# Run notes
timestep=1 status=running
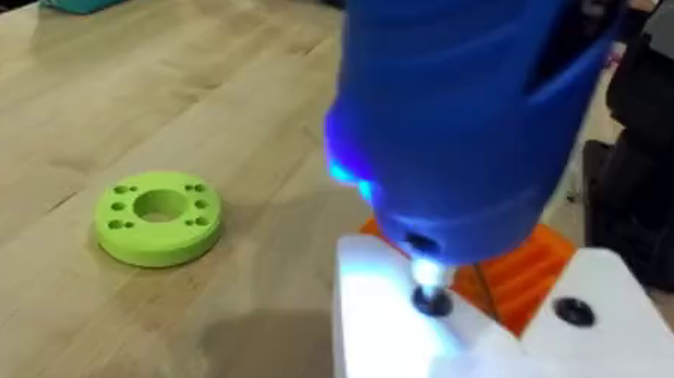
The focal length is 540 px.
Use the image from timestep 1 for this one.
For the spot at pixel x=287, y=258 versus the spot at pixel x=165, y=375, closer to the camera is the spot at pixel x=165, y=375.
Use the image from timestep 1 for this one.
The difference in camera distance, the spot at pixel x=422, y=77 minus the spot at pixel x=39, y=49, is -49 cm.
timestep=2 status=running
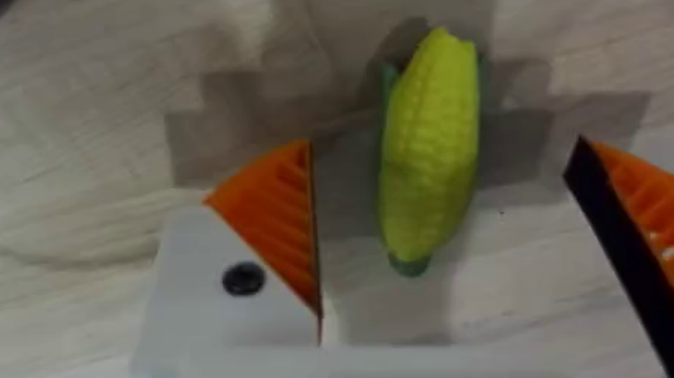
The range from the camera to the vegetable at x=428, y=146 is 18 cm.
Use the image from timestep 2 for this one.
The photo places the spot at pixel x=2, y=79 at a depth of 18 cm.
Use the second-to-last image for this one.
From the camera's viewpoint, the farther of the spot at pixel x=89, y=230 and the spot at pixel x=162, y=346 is the spot at pixel x=89, y=230.
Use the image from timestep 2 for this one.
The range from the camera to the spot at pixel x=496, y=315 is 28 cm.
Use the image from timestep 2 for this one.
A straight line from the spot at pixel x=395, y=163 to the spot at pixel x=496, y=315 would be 13 cm long.
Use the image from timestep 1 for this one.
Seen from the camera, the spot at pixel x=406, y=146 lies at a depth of 11 cm.
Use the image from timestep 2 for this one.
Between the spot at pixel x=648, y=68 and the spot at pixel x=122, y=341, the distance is 25 cm.
